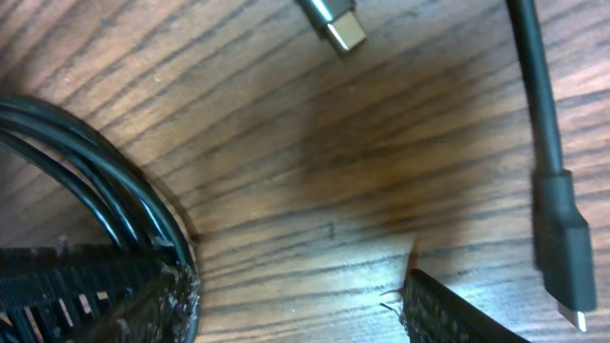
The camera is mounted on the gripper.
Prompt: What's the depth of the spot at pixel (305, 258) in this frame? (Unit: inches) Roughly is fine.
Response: It's roughly 4in from the lens.

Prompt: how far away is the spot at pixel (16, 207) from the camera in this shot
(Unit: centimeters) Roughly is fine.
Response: Roughly 12cm.

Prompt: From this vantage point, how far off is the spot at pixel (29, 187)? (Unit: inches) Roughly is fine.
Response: The depth is 5in.

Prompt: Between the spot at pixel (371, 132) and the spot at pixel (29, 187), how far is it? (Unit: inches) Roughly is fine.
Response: Best guess: 5in.

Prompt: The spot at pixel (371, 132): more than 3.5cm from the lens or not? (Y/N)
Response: Y

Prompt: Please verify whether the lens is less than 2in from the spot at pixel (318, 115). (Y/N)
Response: N

